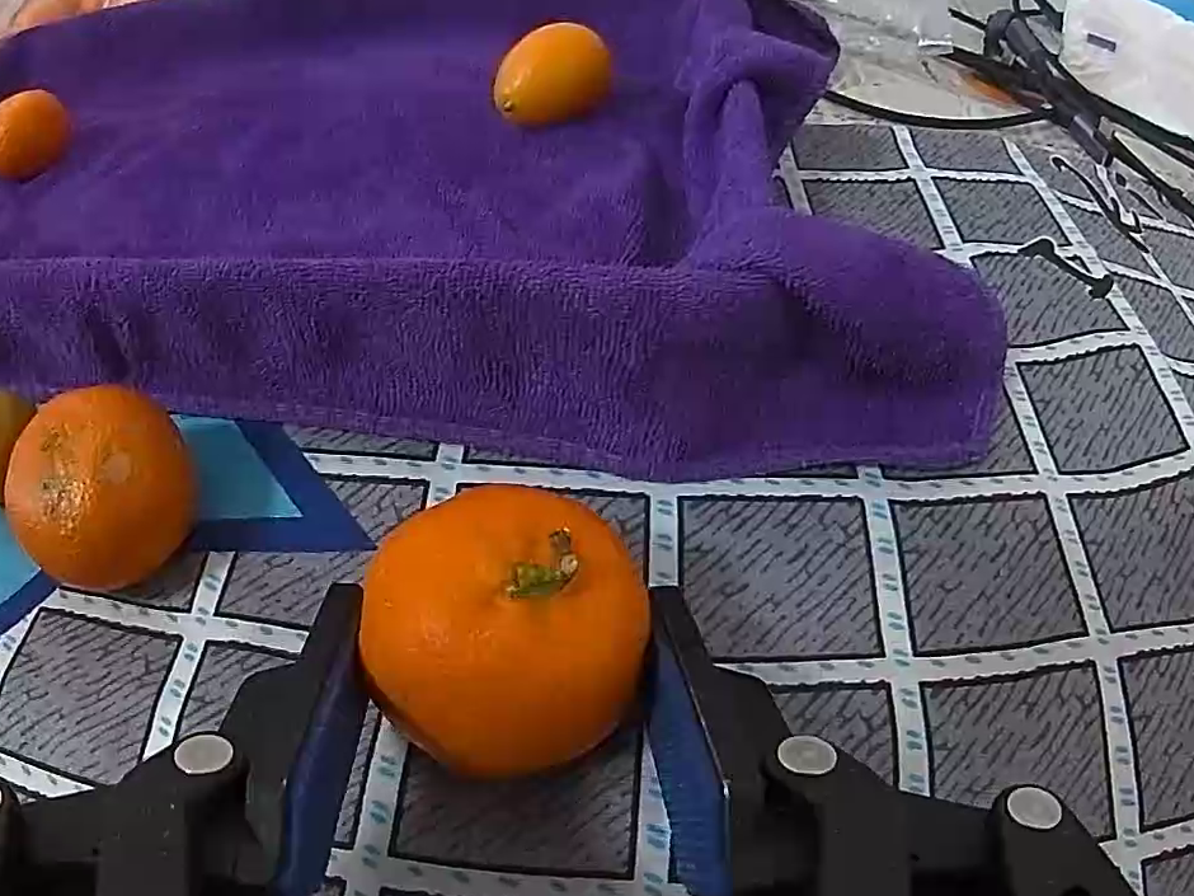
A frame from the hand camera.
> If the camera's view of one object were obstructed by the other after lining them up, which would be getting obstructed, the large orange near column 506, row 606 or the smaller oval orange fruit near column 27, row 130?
the smaller oval orange fruit
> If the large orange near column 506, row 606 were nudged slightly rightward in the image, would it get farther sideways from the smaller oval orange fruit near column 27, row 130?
yes
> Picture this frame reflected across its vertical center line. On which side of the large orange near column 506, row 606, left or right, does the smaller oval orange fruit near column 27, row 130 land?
right
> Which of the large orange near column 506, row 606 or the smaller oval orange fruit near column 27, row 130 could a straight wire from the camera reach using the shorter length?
the large orange
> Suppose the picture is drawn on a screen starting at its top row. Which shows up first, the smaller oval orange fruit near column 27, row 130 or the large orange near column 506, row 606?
the smaller oval orange fruit
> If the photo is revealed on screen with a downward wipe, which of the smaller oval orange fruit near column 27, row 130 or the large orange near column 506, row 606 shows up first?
the smaller oval orange fruit
